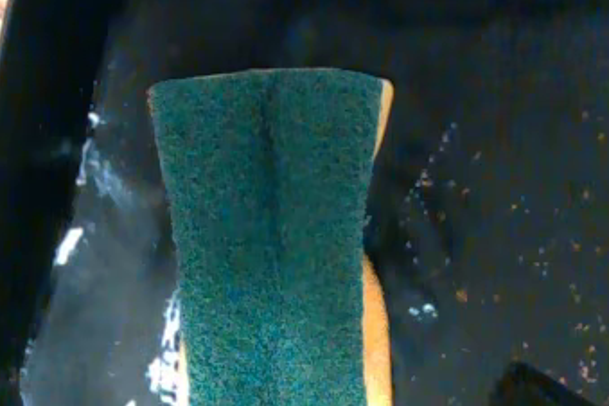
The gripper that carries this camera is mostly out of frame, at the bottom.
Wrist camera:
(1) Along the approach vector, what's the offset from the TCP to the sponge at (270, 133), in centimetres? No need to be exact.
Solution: 6
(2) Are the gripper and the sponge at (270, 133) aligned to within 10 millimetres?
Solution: No
